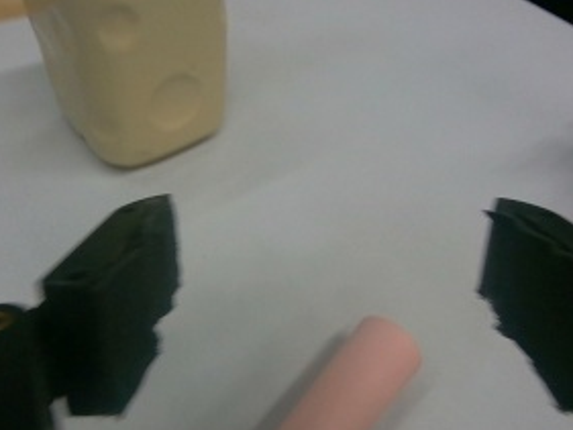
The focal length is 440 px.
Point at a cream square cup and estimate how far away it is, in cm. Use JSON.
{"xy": [129, 21], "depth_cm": 18.7}
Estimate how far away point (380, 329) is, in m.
0.181
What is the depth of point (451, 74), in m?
0.364
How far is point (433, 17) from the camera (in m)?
0.423
